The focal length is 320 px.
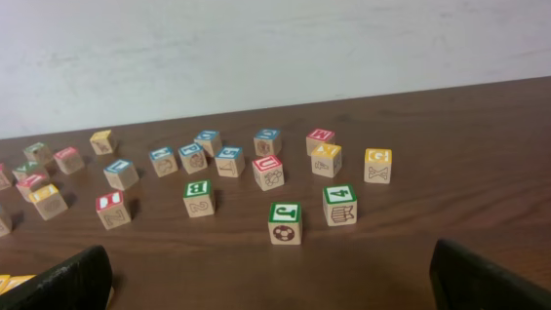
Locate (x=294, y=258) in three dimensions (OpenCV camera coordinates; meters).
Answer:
(0.018, 0.100, 0.304)

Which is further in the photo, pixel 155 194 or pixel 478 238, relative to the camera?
pixel 155 194

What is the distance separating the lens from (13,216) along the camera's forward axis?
411mm

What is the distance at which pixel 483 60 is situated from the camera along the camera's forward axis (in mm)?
586

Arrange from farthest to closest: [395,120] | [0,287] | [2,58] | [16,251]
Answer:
1. [2,58]
2. [395,120]
3. [16,251]
4. [0,287]

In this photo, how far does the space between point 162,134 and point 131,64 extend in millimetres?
142

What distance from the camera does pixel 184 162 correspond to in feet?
1.445

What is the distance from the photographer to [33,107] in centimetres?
62.3

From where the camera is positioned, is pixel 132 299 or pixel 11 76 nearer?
pixel 132 299

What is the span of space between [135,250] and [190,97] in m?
0.352

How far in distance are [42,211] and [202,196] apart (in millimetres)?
217

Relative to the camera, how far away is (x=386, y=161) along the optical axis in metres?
0.372

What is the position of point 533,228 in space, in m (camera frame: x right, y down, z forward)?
(0.243, 0.069, 0.303)

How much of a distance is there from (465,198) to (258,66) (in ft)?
1.299

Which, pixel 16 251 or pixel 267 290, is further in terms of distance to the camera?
pixel 16 251

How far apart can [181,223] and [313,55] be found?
38.0 cm

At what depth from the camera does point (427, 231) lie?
1.030ft

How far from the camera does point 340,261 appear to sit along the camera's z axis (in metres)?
0.295

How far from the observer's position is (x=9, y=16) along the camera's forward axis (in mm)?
534

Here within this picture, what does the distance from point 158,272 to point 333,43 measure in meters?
0.462

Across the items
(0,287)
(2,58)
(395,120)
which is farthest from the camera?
(2,58)

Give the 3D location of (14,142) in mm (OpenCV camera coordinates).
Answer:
(-546, -26, 634)

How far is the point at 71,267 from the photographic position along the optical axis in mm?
76
